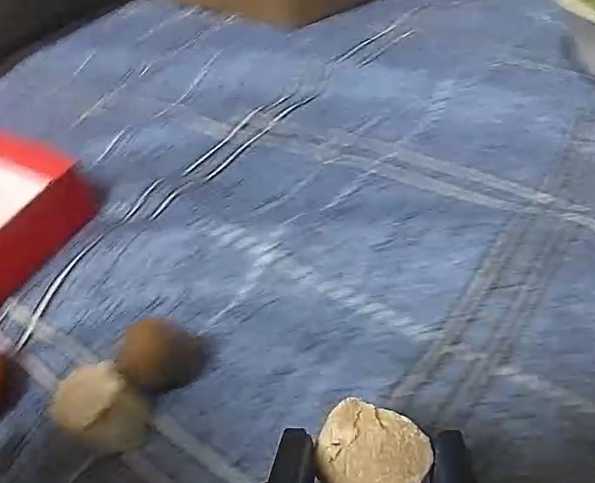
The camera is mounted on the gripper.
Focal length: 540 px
Given pixel (86, 288) and the beige lumpy fruit seen at (373, 466), return the one closer to the camera. Answer: The beige lumpy fruit seen at (373, 466).
Check which of pixel (556, 12) and pixel (41, 367) is farther from the camera. Answer: Pixel (556, 12).
What's the depth of pixel (94, 384) in this frame? No need to be exact. Answer: Roughly 149mm.
Depth-wise, how much farther is pixel (590, 6) than pixel (350, 259)? No need to be exact. Answer: Roughly 59mm.
Estimate the camera's range to pixel (291, 85). No need to be exact. Answer: Roughly 305mm.
Using depth, how far is pixel (350, 259) from the beige lumpy fruit seen at (373, 466)? No need to be exact. Answer: Roughly 93mm.
Could you work out the distance between pixel (590, 6) and pixel (291, 85)? No need to be exact. Answer: Roughly 178mm.
